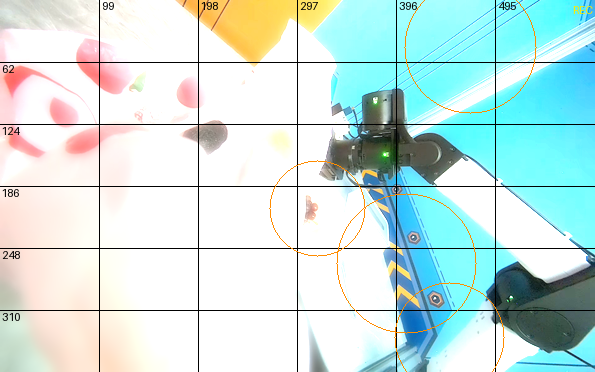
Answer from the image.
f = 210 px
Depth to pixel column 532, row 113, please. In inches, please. 26.4 inches
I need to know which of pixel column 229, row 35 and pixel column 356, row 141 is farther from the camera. Pixel column 229, row 35
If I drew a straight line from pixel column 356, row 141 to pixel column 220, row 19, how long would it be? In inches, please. 18.4 inches
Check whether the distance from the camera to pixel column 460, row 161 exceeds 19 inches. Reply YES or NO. NO
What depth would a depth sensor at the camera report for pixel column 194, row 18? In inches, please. 19.6 inches
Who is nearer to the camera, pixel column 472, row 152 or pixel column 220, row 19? Pixel column 220, row 19
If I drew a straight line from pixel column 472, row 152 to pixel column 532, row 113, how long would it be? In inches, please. 7.2 inches
